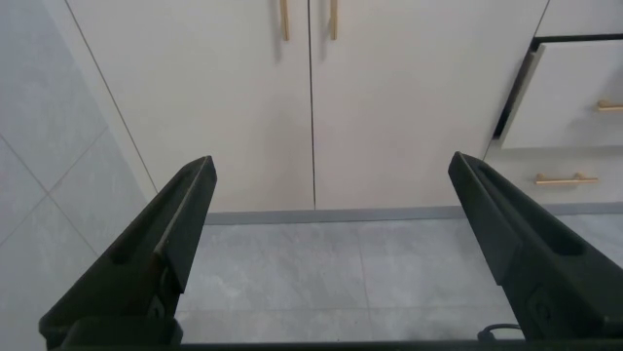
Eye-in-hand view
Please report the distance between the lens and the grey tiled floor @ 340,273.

approx. 34.8 inches

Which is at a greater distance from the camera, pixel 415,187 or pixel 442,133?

pixel 415,187

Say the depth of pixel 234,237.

approx. 38.0 inches

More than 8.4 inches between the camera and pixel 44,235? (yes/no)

yes

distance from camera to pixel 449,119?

approx. 27.9 inches

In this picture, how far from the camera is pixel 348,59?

approx. 24.1 inches

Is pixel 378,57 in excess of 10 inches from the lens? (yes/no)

yes

